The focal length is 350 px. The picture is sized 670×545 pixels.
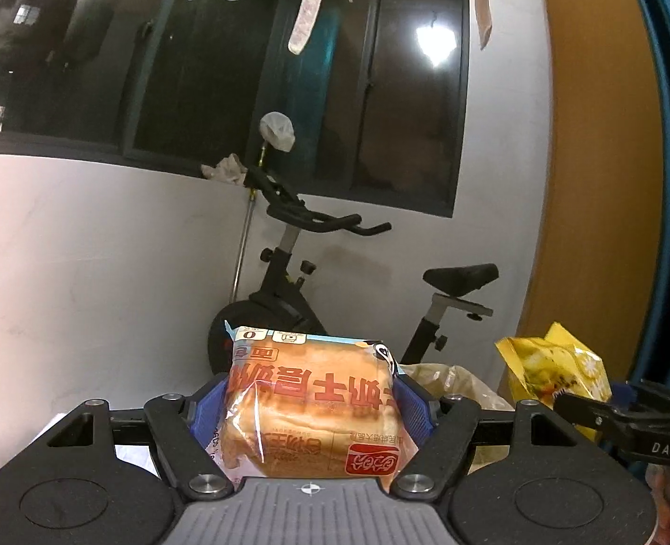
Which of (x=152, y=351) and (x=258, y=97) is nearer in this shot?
(x=152, y=351)

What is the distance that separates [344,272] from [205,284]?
1.750 ft

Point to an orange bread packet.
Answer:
(313, 410)

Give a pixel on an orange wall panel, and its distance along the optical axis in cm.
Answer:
(602,188), 55.0 cm

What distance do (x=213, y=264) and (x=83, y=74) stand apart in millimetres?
878

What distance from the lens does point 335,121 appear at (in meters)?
1.39

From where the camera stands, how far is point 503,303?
3.795 feet

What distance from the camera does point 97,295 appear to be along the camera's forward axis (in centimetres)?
87.4

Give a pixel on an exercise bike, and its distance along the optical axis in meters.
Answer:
(278,272), 1.166 meters

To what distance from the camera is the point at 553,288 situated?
0.61 meters

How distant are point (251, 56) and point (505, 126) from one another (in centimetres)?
112.1

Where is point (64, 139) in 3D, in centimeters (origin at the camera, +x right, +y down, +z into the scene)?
(-84.1, -43.5, 78.4)

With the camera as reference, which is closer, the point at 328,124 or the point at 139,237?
the point at 139,237

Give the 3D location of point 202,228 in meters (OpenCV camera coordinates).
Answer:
(-0.485, -0.167, 1.206)

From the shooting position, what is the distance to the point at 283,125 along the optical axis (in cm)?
139.3

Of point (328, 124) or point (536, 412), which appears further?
point (328, 124)

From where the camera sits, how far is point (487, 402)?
0.35m

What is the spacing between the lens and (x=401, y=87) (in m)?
1.26

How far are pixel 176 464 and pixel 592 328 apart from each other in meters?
0.75

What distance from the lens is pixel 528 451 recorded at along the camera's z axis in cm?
6.2
